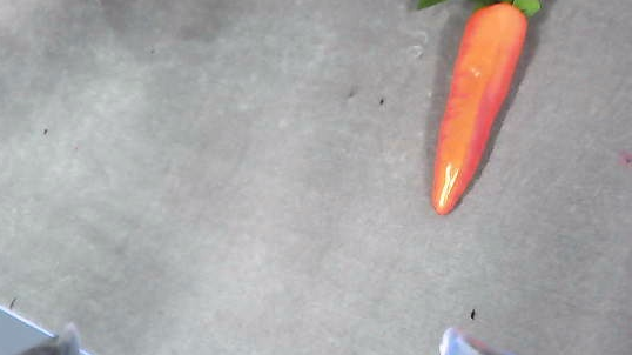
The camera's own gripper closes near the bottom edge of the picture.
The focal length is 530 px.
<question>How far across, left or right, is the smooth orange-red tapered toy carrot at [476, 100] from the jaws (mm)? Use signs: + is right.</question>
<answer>133</answer>
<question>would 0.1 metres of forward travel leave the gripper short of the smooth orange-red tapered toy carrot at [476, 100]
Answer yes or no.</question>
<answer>yes</answer>
